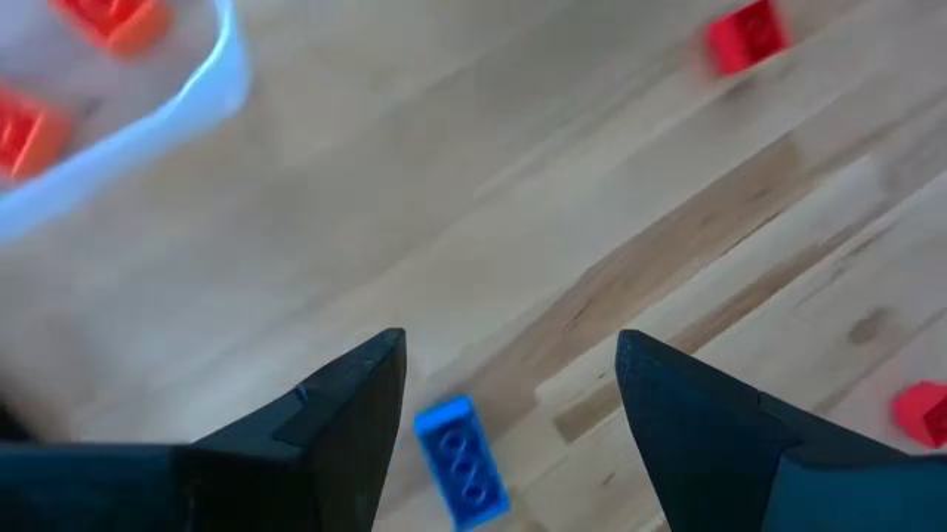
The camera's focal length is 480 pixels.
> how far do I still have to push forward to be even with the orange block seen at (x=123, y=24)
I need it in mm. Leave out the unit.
134
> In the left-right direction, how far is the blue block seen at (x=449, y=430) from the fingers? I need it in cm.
left: 2.5
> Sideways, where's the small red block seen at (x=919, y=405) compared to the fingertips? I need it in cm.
right: 29.0
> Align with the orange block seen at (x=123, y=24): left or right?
left
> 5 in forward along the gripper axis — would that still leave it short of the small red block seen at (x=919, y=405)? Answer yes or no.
Yes.
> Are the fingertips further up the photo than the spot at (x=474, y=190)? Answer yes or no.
No.
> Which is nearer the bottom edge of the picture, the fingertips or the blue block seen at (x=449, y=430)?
The blue block seen at (x=449, y=430).
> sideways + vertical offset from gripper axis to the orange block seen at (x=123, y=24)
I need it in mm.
left: 165, then up: 86
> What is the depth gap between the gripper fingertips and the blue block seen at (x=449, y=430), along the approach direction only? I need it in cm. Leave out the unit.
11.4
